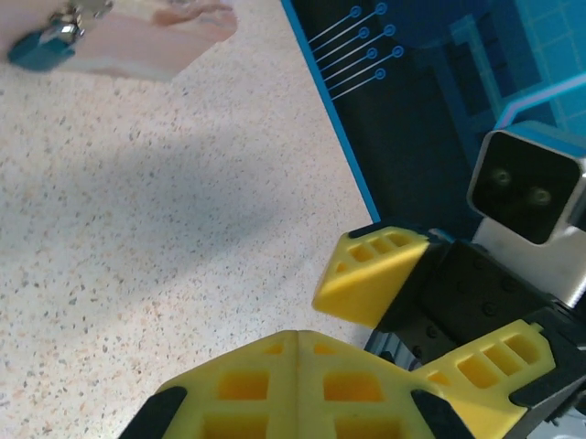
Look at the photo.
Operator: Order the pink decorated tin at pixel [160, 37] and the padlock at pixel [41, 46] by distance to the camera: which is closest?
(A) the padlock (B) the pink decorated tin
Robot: (A) the padlock
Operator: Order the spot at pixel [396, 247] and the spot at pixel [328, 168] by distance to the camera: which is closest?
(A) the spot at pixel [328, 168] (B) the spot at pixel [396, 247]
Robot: (B) the spot at pixel [396, 247]
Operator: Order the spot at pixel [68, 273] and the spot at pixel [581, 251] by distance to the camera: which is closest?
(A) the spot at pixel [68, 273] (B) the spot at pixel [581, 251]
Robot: (B) the spot at pixel [581, 251]
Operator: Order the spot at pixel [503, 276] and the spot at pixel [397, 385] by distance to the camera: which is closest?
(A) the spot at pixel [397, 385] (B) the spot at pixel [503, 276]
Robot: (A) the spot at pixel [397, 385]
